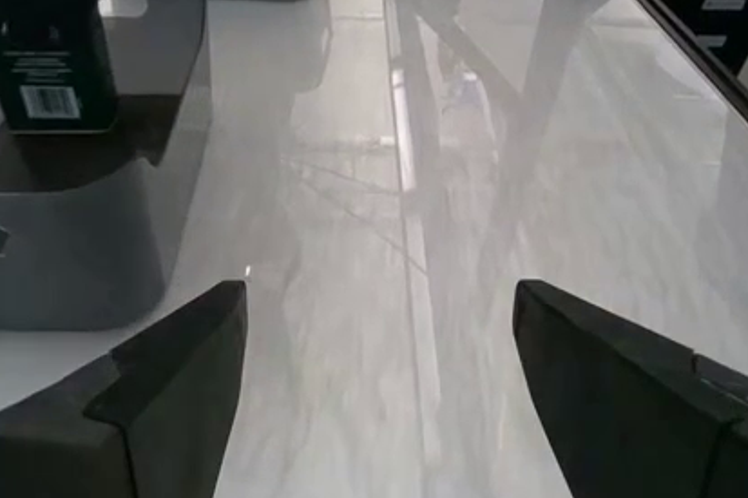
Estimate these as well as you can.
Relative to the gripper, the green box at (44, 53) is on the left.
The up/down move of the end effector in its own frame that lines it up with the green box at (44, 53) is 0.025 m up.
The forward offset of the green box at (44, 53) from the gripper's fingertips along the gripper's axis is 0.210 m.
